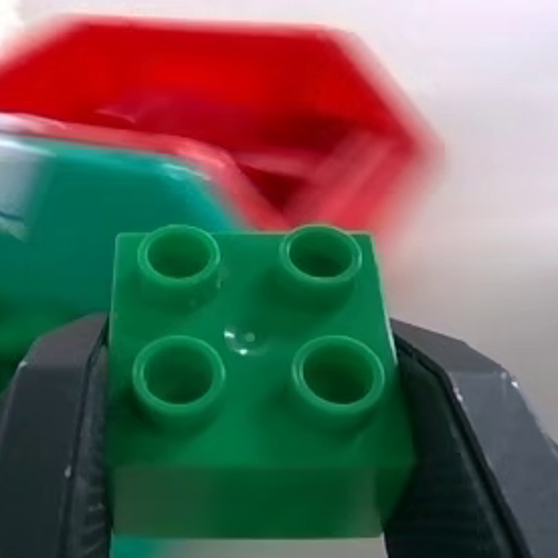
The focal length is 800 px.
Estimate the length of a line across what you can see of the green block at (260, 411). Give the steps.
True span ≈ 3.5 cm
Opposite edges: (260, 235), (260, 536)
Span in the image = 536 - 235 = 301 px
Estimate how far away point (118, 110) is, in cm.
39.2
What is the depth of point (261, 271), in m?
0.093
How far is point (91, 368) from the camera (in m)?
0.078
